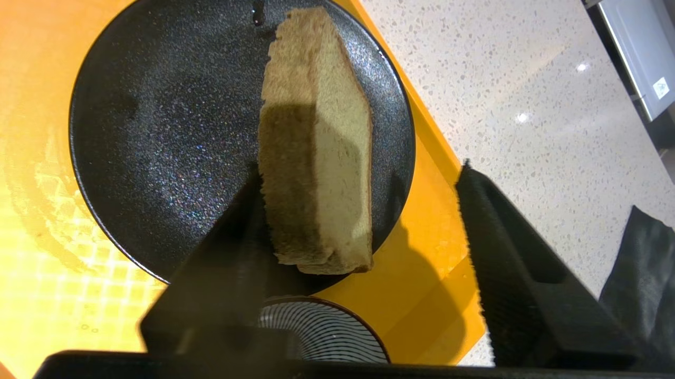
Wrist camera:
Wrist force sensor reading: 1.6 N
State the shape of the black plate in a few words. Round, like a disc.
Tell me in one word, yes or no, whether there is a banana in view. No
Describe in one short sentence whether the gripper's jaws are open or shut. The gripper's jaws are open.
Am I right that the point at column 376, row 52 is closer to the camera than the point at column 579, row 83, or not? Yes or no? yes
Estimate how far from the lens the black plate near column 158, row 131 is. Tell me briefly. Somewhere near 19.0 centimeters.
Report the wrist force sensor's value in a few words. 1.6 N
